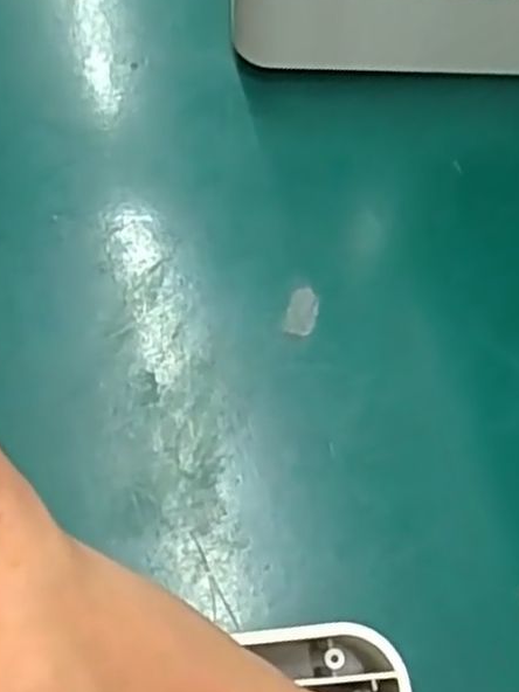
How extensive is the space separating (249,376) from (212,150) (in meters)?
0.087

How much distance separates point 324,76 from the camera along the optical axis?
0.296 m

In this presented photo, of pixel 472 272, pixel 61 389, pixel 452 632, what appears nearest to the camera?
pixel 452 632

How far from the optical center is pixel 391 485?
0.243 m

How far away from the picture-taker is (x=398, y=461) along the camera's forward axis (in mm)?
246

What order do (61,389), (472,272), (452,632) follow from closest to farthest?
(452,632)
(61,389)
(472,272)

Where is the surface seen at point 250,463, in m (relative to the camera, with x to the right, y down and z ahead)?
(-0.003, 0.036, 0.244)

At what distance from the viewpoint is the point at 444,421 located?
252 mm

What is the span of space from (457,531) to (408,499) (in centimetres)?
1.7

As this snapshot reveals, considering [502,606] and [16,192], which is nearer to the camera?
[502,606]

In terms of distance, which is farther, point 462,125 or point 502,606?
point 462,125

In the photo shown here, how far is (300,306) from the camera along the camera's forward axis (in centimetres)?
26.4

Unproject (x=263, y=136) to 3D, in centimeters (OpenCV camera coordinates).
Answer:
(0.1, -7.7, 29.6)

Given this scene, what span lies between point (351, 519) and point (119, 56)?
0.622 feet

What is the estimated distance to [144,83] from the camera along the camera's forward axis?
0.983 feet

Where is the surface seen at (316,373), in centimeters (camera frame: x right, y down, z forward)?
(1.8, 0.9, 25.9)

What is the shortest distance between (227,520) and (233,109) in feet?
0.491

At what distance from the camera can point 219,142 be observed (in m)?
0.288

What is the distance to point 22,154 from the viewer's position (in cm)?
28.6

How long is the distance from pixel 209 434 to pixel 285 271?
0.202 ft

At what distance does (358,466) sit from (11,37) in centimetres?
20.1

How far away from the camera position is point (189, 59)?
0.301 metres

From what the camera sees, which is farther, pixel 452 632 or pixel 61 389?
pixel 61 389
